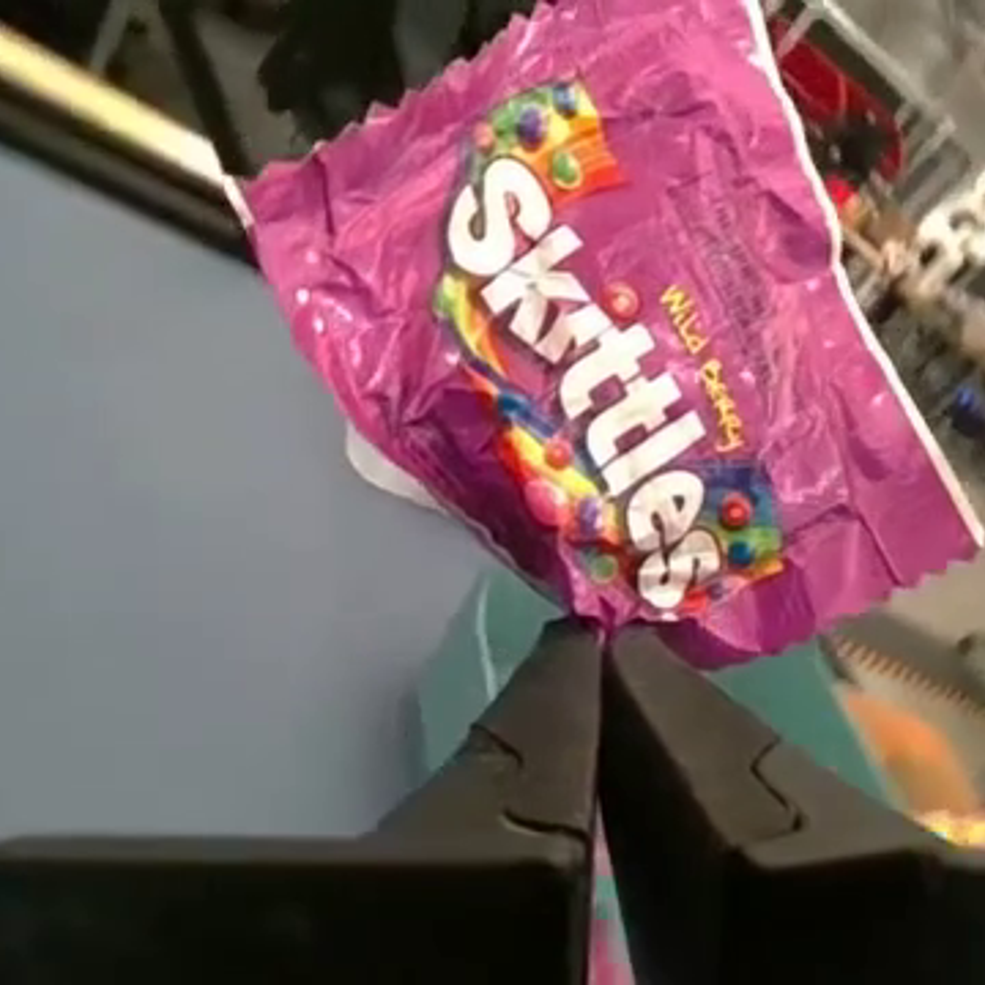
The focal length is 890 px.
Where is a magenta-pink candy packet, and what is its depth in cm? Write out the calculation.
Location: (548, 244)
Edges: (378, 447), (836, 252)
Size in pixels = √((836 − 378)² + (447 − 252)²) = 498 px
Actual size ≈ 5.8 cm
Distance from the camera = focal length × actual size / size in pixels = 890 × 5.8 / 498 = 10.4 cm
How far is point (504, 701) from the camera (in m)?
0.080
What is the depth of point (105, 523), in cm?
39.3
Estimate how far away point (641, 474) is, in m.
0.101
